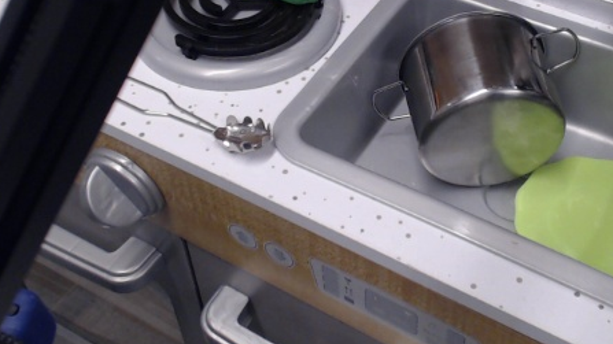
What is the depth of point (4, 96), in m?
0.162
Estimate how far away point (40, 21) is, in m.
0.158
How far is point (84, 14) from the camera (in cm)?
15.6
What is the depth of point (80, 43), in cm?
15.9
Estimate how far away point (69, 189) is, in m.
0.178
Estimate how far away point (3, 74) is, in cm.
16.3
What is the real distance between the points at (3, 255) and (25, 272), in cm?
0.9
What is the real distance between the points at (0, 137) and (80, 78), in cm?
1.9
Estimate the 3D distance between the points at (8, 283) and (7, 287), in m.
0.001
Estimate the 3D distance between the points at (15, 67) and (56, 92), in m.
0.009
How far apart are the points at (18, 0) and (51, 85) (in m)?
0.019
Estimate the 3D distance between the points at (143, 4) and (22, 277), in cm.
6.9
